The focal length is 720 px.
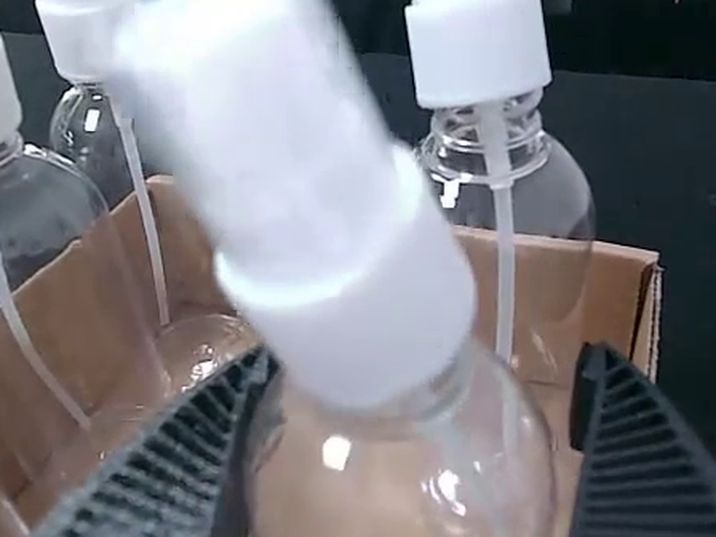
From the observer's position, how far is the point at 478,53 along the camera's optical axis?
0.115 m

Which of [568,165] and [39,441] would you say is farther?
[39,441]

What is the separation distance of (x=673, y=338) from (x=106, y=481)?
0.593ft

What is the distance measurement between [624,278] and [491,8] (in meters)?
0.092

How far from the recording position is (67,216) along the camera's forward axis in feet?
0.511

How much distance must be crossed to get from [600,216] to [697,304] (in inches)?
2.07

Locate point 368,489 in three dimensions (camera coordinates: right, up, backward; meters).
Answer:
(0.001, -0.031, -0.104)

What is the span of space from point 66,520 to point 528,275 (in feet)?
0.295

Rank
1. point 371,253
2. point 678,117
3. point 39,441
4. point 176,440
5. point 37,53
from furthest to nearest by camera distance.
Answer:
point 37,53
point 678,117
point 39,441
point 176,440
point 371,253

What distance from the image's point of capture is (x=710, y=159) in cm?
28.8

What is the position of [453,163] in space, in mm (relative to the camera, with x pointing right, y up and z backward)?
(17, 19, -130)

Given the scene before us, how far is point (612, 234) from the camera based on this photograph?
26.3 centimetres

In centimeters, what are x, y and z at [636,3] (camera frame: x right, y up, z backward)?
(54.0, 51.3, -139.4)

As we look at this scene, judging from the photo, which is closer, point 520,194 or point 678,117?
point 520,194

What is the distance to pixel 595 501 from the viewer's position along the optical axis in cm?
9.1

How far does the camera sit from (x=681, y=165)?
0.944ft

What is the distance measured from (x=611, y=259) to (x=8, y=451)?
0.161m

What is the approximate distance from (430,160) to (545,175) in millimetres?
21

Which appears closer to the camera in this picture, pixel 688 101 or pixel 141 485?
pixel 141 485

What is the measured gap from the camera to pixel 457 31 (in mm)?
115

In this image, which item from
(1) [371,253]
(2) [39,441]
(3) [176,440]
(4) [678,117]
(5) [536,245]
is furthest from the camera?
(4) [678,117]

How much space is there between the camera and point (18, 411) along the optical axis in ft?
0.572

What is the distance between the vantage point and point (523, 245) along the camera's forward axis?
0.445 ft
